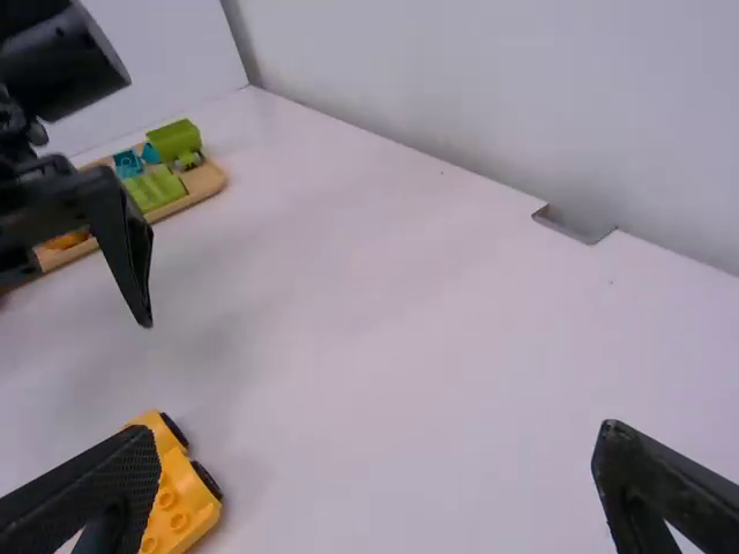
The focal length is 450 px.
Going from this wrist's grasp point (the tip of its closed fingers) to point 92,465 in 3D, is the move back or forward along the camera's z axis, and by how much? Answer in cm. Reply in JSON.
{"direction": "back", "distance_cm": 2.0}

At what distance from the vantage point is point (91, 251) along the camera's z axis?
1.673ft

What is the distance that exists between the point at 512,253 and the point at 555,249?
0.035 metres

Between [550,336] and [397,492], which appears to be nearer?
[397,492]

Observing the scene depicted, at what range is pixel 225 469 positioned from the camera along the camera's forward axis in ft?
0.896

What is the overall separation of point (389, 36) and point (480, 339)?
0.393 m

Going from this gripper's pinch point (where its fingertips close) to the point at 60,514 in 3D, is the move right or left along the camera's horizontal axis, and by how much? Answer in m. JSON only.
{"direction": "left", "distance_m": 0.047}

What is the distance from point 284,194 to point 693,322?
409mm

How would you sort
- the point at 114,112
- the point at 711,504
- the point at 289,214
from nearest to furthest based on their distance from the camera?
the point at 711,504, the point at 289,214, the point at 114,112

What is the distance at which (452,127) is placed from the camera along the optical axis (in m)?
0.512

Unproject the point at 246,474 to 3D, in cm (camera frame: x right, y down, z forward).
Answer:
(-7.4, 11.4, 26.8)

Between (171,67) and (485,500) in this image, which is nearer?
(485,500)

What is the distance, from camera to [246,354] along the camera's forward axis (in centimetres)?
34.2

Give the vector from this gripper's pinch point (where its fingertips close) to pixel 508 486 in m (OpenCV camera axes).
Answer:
(0.071, 0.071, 0.139)

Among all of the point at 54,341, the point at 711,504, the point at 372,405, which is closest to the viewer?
the point at 711,504

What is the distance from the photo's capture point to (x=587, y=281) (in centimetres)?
33.3

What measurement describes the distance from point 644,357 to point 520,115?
0.252 metres

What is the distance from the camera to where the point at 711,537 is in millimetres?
63

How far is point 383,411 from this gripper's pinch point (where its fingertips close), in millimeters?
193

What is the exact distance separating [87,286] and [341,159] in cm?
31.8

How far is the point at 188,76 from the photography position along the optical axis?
2.786 feet

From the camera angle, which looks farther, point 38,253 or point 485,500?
point 38,253

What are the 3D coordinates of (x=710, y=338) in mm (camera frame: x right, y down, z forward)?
(210, 35, 277)

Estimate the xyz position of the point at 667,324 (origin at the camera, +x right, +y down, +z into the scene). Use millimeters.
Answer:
(192, 28, 290)

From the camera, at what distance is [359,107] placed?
0.658m

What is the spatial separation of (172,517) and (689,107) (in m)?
0.404

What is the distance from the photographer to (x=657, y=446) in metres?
0.078
